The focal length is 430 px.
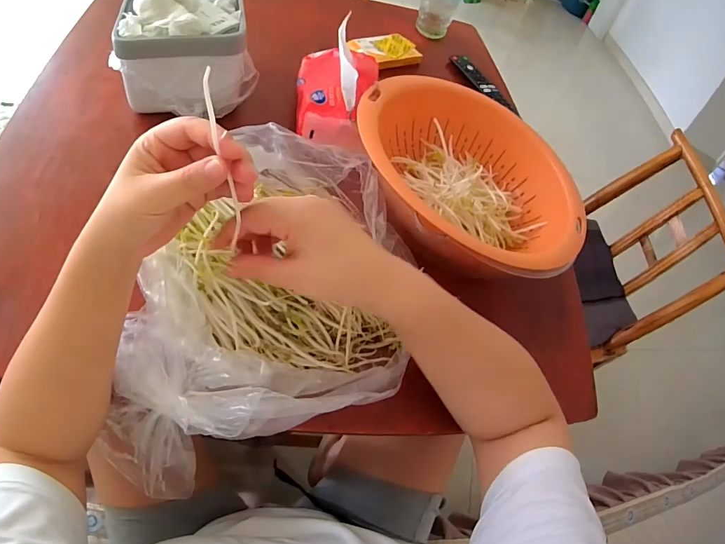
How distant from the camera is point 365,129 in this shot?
1.298 feet

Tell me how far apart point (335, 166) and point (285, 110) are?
203mm

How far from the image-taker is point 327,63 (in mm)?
492

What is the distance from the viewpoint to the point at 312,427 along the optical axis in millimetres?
356

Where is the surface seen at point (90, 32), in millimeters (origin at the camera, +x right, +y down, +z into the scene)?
(-420, -394, 513)

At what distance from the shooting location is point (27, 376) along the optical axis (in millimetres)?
243

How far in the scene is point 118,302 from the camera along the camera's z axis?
0.278m

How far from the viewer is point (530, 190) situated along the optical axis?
50.3cm

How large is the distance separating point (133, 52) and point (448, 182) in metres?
0.364

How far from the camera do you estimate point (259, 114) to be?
1.703ft

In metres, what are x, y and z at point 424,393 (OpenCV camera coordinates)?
(0.058, 0.104, 0.363)

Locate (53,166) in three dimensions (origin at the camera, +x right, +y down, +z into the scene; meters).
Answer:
(-0.350, -0.121, 0.390)

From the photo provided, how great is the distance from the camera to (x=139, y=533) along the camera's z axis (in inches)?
15.47

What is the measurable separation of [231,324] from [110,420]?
0.148 m

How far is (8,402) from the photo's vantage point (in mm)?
236

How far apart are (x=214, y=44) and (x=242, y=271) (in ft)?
0.881
